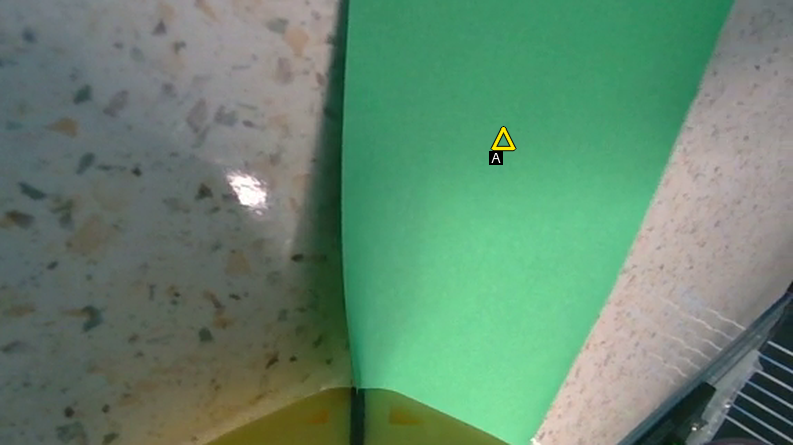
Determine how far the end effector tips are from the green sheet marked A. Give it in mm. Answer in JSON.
{"answer_mm": 56}
